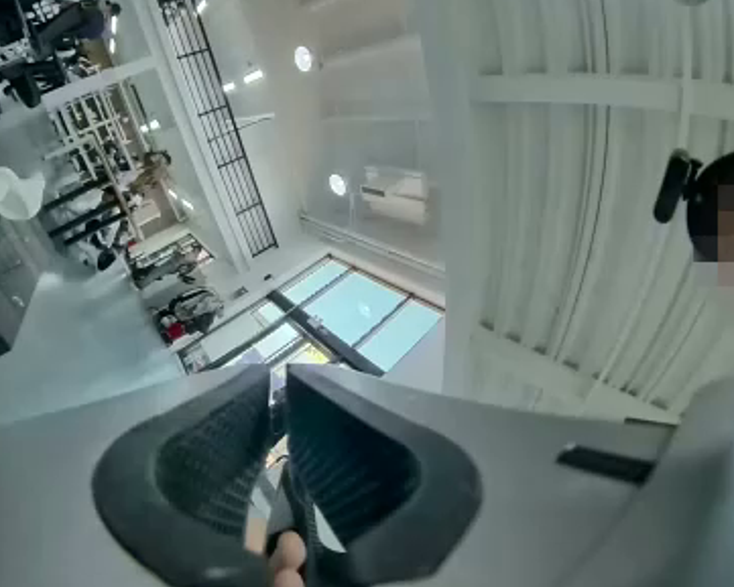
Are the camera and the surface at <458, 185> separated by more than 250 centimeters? no
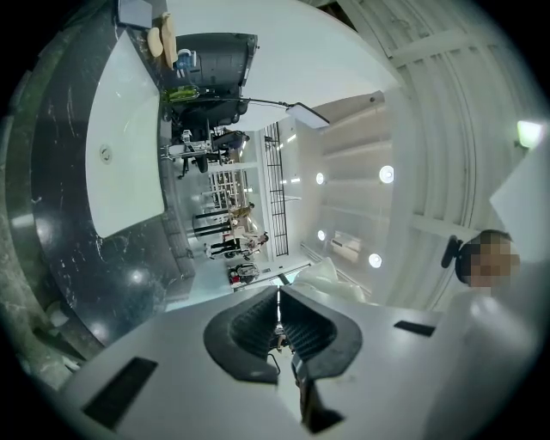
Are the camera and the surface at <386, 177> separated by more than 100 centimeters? yes
